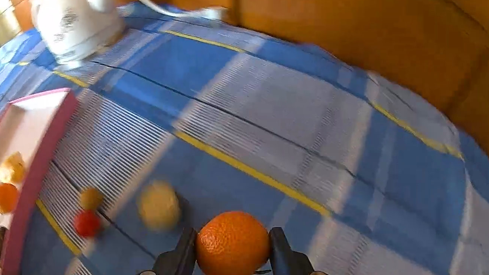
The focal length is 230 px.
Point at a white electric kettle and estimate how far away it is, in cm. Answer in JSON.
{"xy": [76, 18], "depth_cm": 23.2}
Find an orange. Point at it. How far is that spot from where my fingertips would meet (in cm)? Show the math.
Where the fingertips would meet: at (234, 234), depth ≈ 12.9 cm
Orange: at (233, 243), depth ≈ 10.0 cm
Forward = object depth - fingertip depth = 10.0 - 12.9 = -2.9 cm
Right of the fingertips ≈ 0.0 cm
Down from the fingertips ≈ -0.4 cm
Straight-line distance = sqrt(forward^2 + right^2 + down^2) = sqrt((-2.9)^2 + 0.0^2 + (-0.4)^2) = 2.9 cm
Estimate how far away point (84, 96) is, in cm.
25.7
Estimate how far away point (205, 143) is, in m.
0.217
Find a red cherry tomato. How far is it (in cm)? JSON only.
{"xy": [86, 221], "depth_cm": 16.5}
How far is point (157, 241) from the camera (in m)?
0.177
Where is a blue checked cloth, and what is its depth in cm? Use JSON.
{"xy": [267, 127], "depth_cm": 22.3}
